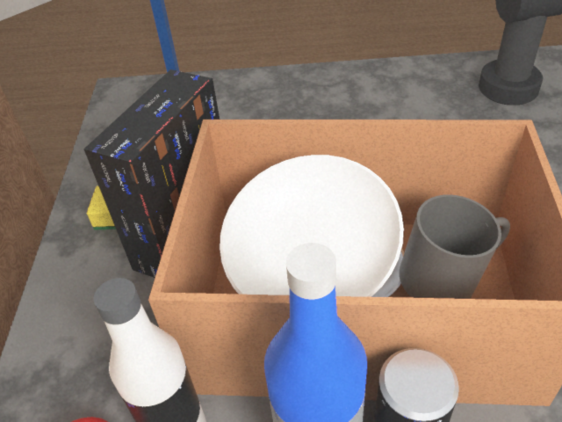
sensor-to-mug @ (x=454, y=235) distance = 64.8 cm.
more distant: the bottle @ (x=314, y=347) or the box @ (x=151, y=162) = The box.
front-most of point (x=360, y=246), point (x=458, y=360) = Point (x=458, y=360).
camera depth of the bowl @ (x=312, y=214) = 62.6 cm.
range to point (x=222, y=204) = 73.9 cm.
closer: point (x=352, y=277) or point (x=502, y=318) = Point (x=502, y=318).
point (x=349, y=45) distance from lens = 243.0 cm.
